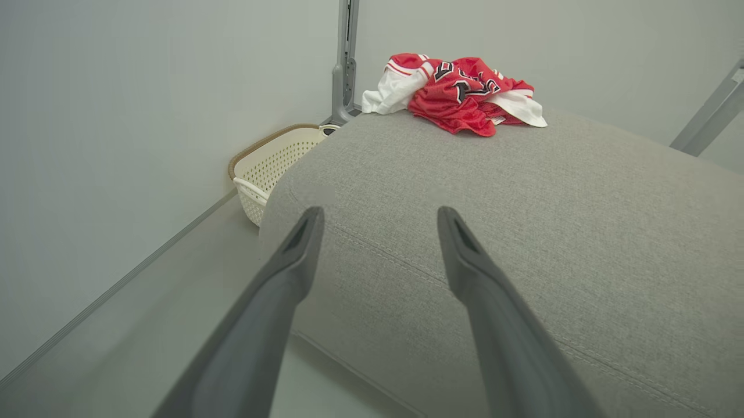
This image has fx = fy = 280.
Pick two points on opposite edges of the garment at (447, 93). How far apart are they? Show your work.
Physical size ≈ 24.0 cm
Endpoints: (377, 86), (539, 103)
Size in pixels = √((539 − 377)² + (103 − 86)²) = 163 px
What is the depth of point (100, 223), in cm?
40.5
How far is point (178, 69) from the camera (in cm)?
43.4
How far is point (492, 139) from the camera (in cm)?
38.1
